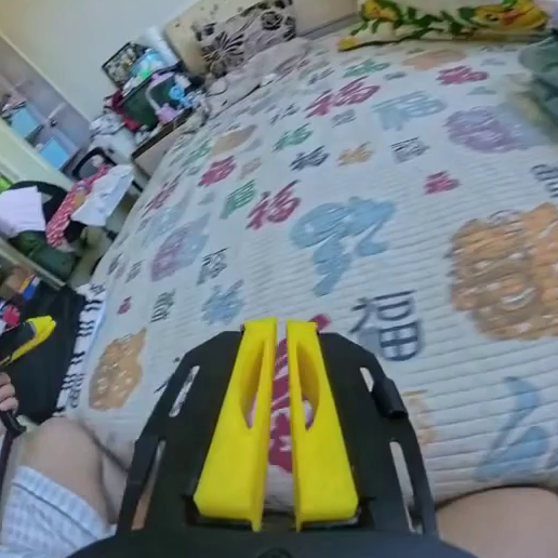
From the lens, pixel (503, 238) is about 298 mm away.
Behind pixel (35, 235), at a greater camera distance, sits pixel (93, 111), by 736 mm.
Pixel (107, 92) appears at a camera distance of 2179 mm.
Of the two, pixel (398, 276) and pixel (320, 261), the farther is pixel (320, 261).
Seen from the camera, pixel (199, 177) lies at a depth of 922 mm.
